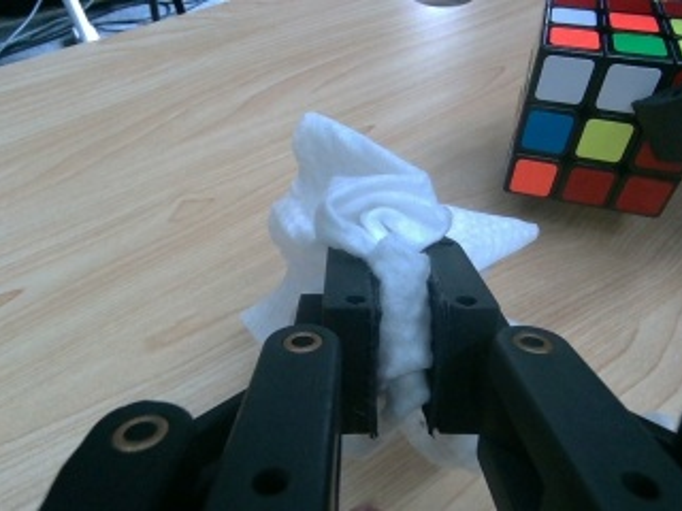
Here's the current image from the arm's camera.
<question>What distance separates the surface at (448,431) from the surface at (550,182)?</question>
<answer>0.122 m</answer>
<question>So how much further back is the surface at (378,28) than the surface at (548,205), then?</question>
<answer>0.107 m</answer>
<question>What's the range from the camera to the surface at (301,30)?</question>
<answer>0.314 m</answer>
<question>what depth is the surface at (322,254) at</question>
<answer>0.105 m</answer>
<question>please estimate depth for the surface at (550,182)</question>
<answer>0.169 m</answer>
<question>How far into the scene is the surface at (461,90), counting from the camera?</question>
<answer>0.262 m</answer>
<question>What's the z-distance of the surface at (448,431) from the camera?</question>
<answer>0.079 m</answer>
